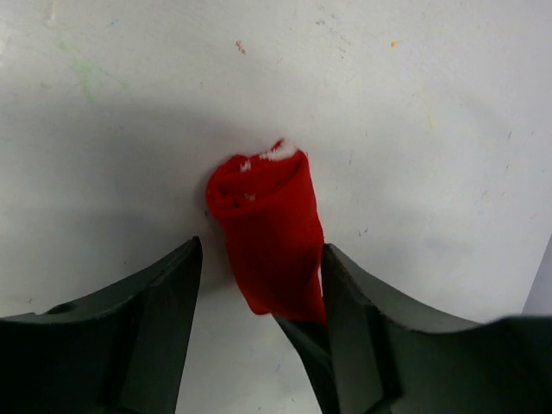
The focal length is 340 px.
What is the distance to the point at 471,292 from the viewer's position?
0.388 m

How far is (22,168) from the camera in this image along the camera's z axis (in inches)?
4.51

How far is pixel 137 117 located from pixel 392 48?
6.24 inches

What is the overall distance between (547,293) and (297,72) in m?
0.632

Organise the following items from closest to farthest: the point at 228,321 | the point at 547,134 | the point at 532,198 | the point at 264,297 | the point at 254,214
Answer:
the point at 254,214 → the point at 264,297 → the point at 228,321 → the point at 547,134 → the point at 532,198

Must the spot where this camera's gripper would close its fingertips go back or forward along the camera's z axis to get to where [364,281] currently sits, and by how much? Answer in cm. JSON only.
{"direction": "back", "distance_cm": 5.0}

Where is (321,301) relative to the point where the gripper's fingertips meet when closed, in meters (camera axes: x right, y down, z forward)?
(0.028, 0.027, 0.013)

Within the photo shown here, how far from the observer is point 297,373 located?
23.3 centimetres

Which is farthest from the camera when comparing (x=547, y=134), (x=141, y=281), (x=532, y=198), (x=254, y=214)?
(x=532, y=198)

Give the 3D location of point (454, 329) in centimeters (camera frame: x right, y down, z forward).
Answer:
(3.3, 2.2, 6.2)

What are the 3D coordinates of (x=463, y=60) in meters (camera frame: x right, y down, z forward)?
(0.144, -0.113, 0.254)

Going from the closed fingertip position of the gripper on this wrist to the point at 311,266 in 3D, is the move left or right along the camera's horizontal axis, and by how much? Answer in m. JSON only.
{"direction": "right", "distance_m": 0.023}

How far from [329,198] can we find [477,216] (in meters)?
0.220

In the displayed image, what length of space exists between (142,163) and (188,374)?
0.115m

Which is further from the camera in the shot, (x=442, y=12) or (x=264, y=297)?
(x=442, y=12)

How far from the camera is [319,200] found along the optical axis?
202 mm

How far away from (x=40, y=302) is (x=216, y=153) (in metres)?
0.092

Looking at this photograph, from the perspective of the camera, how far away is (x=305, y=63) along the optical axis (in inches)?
6.74

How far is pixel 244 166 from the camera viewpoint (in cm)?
15.3

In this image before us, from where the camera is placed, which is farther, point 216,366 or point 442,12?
point 442,12

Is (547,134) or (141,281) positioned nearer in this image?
(141,281)

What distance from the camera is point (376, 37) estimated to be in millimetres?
195

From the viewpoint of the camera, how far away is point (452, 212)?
0.306 metres

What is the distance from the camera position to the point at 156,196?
0.144 metres

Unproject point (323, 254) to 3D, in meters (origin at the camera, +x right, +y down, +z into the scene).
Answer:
(0.020, 0.019, 0.141)

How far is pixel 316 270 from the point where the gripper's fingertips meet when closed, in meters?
0.030

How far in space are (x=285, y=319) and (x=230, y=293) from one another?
0.034 metres
